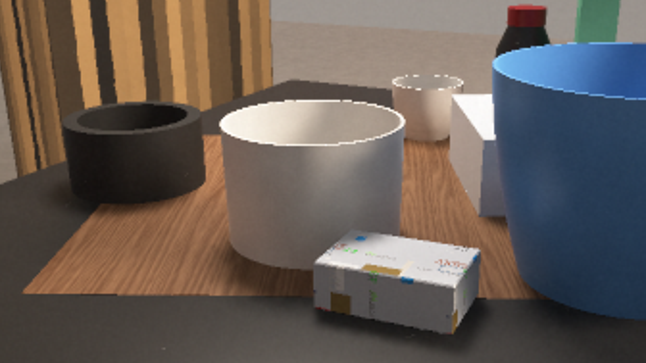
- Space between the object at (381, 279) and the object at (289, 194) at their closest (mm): 7
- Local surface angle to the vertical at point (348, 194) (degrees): 1
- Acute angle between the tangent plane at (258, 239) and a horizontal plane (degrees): 88
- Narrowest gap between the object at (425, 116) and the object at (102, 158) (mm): 172
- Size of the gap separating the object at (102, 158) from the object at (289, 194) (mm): 66
